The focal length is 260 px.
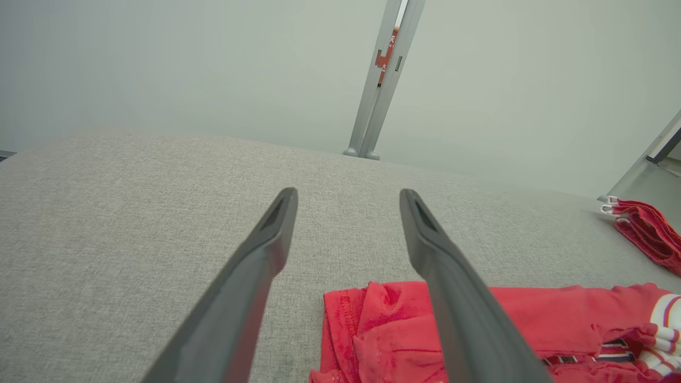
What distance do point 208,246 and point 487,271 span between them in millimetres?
269

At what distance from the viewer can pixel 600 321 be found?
0.183 metres

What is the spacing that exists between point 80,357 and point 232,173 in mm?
203

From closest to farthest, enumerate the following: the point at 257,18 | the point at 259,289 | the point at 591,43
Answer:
1. the point at 259,289
2. the point at 257,18
3. the point at 591,43

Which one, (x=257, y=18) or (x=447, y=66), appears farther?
(x=447, y=66)

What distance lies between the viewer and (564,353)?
166 millimetres

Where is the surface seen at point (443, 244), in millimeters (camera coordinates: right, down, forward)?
(30, 18, 75)

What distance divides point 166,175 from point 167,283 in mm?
141

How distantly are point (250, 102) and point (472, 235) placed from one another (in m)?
0.567

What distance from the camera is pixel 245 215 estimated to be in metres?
0.252

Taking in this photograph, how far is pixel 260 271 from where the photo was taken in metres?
0.071

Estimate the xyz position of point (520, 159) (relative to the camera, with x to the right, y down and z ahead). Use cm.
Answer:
(57.3, -7.4, 81.7)

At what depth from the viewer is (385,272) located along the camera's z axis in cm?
23.4

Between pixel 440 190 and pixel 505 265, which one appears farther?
pixel 440 190

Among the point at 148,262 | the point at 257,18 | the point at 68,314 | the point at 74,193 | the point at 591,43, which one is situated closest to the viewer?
the point at 68,314

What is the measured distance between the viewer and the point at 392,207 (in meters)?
0.317

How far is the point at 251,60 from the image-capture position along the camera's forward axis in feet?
1.911

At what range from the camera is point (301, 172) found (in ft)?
1.118

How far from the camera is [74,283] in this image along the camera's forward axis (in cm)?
16.8

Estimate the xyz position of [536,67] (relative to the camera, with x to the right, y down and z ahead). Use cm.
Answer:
(50.8, -29.9, 65.7)

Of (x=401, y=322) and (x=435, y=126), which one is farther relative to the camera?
(x=435, y=126)

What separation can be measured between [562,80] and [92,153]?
1.004 metres

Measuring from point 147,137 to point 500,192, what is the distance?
54.4 centimetres
